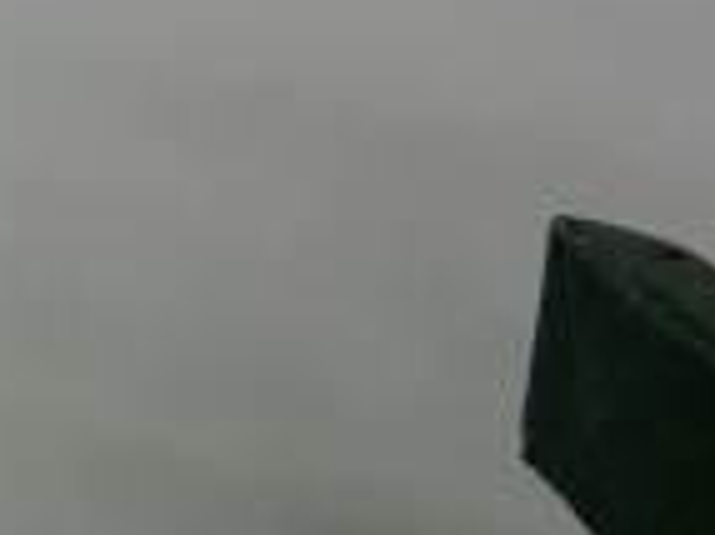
**Tell me how far it is between point <657, 467> and point <302, 512>. Answer in mm. Roughly is fine.**
53

**From the camera's point of view, which is nearer: point <302, 512> or point <547, 467>?**
point <547, 467>

**point <657, 467> vs point <442, 492>, which is further away**
point <442, 492>

**Between point <492, 42> and point <297, 492>, which is at greater depth?**
point <492, 42>

**What distance separates point <492, 42> from point <442, 492> (mm)? Roughly is fine.**
77

